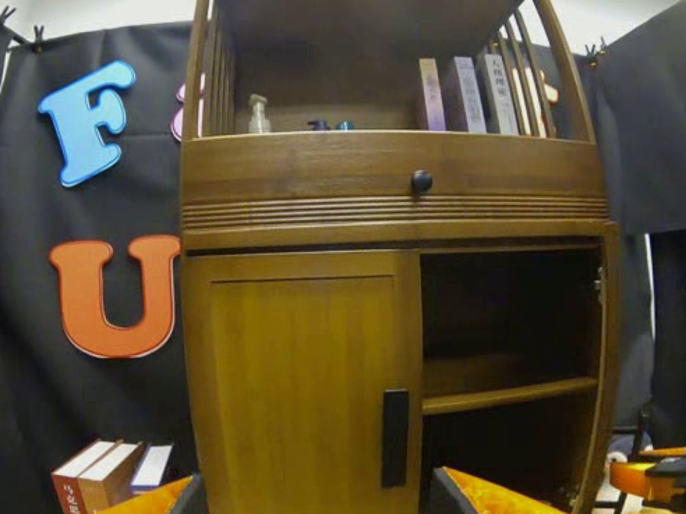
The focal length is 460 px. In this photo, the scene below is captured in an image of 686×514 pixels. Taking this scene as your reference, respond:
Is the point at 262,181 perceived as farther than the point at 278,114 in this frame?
No

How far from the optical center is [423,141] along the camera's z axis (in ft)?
1.69

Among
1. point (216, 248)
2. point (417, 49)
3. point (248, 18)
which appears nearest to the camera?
point (216, 248)

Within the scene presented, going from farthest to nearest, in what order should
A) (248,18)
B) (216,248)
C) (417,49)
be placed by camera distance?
(417,49), (248,18), (216,248)

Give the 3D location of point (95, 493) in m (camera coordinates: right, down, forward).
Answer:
(-0.311, 0.334, 0.423)

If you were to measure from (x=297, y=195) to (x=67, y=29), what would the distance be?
1110 millimetres

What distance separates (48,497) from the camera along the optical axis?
73.3cm

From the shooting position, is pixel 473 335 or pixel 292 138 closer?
pixel 292 138

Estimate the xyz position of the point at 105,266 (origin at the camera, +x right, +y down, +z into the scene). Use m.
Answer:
(-0.517, 0.017, 0.876)

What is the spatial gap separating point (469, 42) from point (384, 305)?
2.235 ft

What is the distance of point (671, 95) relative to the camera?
899 millimetres

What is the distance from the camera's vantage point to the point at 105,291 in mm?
868

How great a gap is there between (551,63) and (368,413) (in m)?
1.19

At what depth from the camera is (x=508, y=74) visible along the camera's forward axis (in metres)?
0.75

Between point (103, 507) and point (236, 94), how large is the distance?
88.5 cm

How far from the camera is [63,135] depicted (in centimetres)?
87.2

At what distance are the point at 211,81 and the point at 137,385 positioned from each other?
2.338ft

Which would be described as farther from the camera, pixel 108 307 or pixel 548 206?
pixel 108 307

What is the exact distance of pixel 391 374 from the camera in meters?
0.49

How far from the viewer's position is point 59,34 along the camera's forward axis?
948 mm

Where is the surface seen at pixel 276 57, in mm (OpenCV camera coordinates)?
(-135, -484, 858)

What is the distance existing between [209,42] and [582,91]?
0.56 metres

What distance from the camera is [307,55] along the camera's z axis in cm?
85.3
